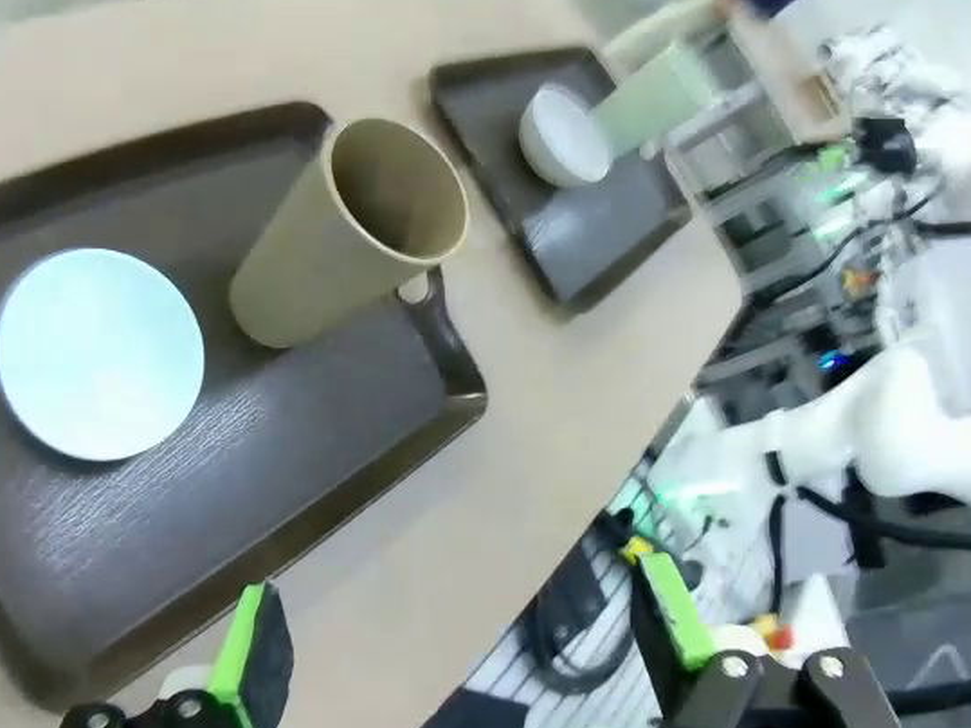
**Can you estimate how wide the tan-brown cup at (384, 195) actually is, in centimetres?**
7.4 centimetres

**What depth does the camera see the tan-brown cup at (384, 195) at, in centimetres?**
37.9 centimetres

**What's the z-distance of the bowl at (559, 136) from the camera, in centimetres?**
68.2 centimetres

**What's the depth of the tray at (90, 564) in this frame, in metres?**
0.314 metres

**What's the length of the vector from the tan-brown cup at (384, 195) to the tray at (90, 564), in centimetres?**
27.3 centimetres

